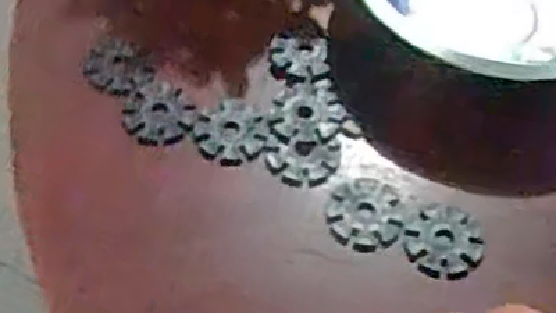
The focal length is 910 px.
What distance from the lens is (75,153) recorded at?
377mm

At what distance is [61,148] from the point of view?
37.7cm

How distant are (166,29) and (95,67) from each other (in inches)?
1.53

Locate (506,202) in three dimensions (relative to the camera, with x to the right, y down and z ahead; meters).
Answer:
(0.095, 0.019, 0.378)

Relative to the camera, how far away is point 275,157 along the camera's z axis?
1.258 ft

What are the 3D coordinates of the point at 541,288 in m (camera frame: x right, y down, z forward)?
(0.103, 0.052, 0.356)

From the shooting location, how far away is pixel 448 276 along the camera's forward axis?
357mm

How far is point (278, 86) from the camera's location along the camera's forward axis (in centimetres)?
40.4

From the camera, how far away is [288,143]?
0.387 metres

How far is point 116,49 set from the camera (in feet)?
1.341

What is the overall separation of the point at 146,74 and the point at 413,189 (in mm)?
128

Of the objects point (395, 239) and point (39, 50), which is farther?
point (39, 50)

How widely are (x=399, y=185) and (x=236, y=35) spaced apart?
0.348 feet

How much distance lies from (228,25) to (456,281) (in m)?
0.159

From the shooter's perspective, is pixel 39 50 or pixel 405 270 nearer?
pixel 405 270

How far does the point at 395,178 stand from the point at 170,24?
0.422 feet

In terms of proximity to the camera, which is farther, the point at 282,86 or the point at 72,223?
the point at 282,86

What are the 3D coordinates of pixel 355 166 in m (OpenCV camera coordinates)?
(0.032, 0.004, 0.382)

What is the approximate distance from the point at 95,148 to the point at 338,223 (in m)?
0.106

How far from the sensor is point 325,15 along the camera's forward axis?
1.421 feet

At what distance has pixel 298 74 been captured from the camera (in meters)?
0.407
